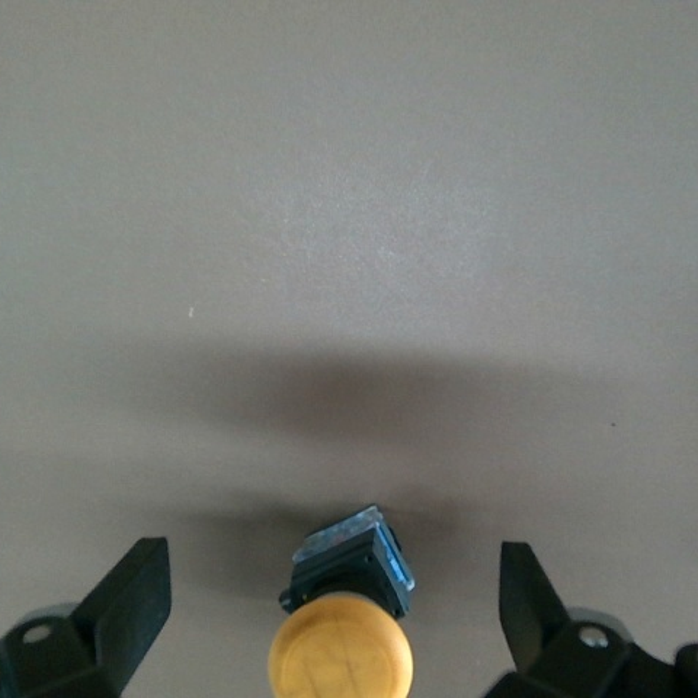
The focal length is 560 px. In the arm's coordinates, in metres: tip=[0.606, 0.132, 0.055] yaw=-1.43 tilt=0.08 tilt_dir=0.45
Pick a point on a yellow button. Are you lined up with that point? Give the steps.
Yellow button: pixel (342, 656)
Where the gripper would land: (352, 494)
Gap right in the image ~ 0.002 m
Gap up in the image ~ -0.017 m
Image right, in the arm's axes = (cos(yaw), sin(yaw)) = (cos(-1.43), sin(-1.43)) = (0.140, -0.990)
Image up, in the arm's axes = (-sin(yaw), cos(yaw)) = (0.990, 0.140)
Move = gap right * image right + gap up * image up = 0.002 * (0.140, -0.990) + (-0.017) * (0.990, 0.140) = (-0.017, -0.004) m
New position = tip + move = (0.606, 0.132) + (-0.017, -0.004) = (0.589, 0.128) m
Length of the move = sqrt((-0.017)**2 + (-0.004)**2) = 0.017 m
Lined up (within 0.02 m)? 0.017 < 0.02, so yes
